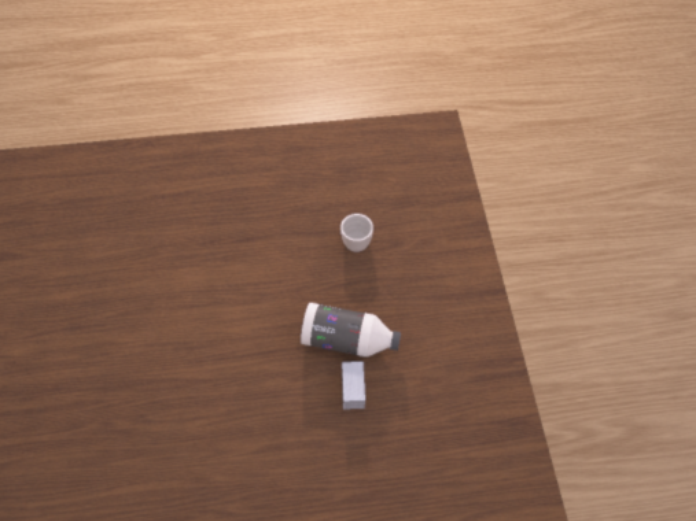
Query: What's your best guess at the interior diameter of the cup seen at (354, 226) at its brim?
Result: ~2.0 inches.
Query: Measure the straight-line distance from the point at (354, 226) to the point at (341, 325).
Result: ~9.0 inches.
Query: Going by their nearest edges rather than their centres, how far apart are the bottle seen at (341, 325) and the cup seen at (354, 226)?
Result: ~5.1 inches.
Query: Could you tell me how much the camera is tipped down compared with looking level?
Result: ~60°.
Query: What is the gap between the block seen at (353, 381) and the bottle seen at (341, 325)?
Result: ~0.6 inches.
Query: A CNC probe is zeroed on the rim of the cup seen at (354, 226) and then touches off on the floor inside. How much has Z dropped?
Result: ~1.7 inches.
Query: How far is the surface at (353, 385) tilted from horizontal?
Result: ~0°.
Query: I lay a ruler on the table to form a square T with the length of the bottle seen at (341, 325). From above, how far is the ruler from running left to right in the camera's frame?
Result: ~78°.
